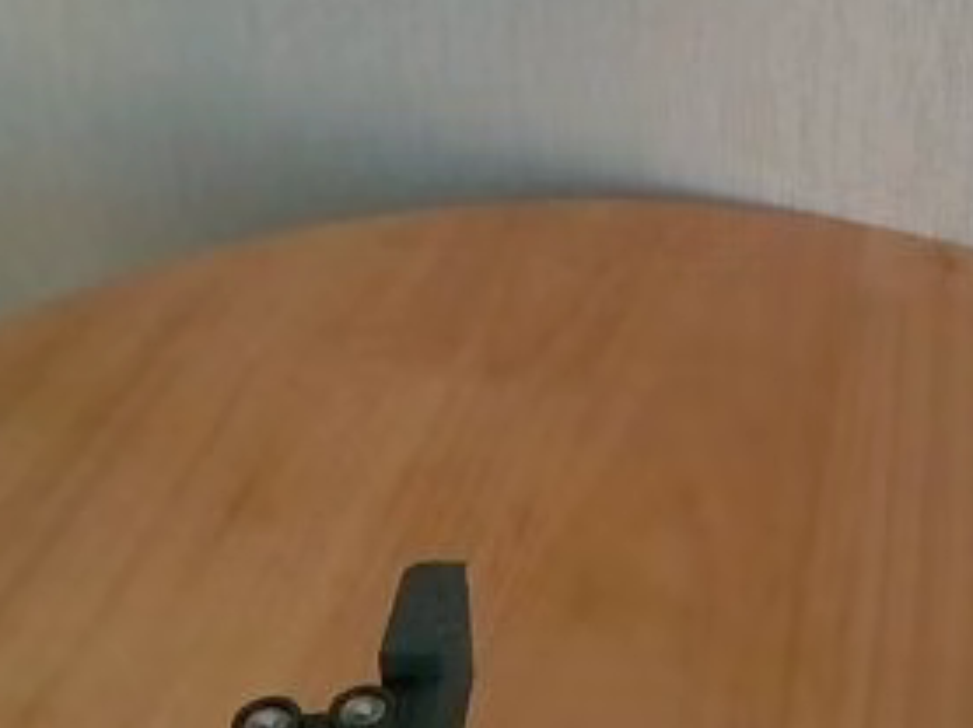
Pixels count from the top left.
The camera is 11.0 inches above the table.
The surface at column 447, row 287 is 0.0 inches above the table.
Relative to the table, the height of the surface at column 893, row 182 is 0.8 inches.
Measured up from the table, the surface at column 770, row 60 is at 2.4 inches.
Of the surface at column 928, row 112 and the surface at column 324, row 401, the surface at column 928, row 112 is higher.
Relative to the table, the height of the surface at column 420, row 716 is 6.2 inches.
